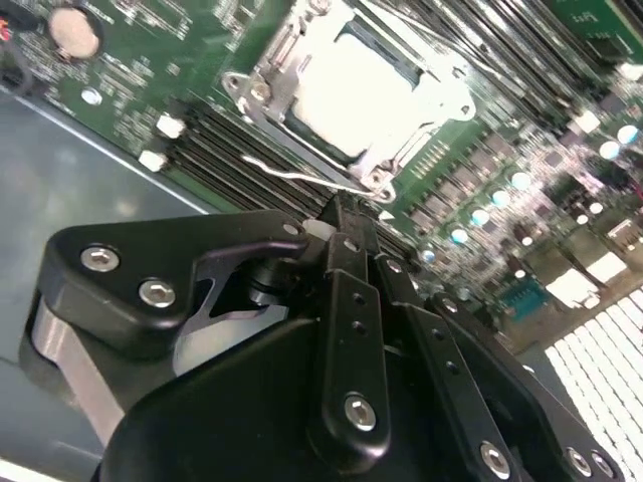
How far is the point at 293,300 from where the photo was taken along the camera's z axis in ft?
0.369

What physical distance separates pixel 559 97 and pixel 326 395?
0.181 meters

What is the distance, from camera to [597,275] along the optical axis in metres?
0.200

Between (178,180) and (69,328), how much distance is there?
0.153 meters

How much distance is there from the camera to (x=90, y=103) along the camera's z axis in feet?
0.627

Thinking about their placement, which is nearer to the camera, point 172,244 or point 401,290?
point 172,244

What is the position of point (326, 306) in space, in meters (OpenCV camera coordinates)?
(0.001, 0.015, 0.088)

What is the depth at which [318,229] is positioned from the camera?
130 millimetres

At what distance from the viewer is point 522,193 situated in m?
0.208

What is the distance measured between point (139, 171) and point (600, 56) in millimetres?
218

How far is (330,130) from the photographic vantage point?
187 mm

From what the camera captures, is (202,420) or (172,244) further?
(172,244)

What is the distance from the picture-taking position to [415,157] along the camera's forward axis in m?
0.200

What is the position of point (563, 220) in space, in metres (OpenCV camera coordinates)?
(0.132, -0.010, 0.215)

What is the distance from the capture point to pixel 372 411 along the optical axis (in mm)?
64

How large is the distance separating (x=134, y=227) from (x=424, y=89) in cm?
14.3

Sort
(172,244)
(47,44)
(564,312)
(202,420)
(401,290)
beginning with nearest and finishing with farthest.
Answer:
(202,420)
(172,244)
(401,290)
(47,44)
(564,312)

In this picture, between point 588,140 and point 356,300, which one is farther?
point 588,140

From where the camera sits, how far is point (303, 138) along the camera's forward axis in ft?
0.638

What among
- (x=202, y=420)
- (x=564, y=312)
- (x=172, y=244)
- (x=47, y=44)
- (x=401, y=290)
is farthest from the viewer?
(x=564, y=312)

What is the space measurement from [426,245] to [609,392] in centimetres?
10.8

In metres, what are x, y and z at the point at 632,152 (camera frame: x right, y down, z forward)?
(0.154, -0.043, 0.194)

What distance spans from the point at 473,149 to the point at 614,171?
0.227ft
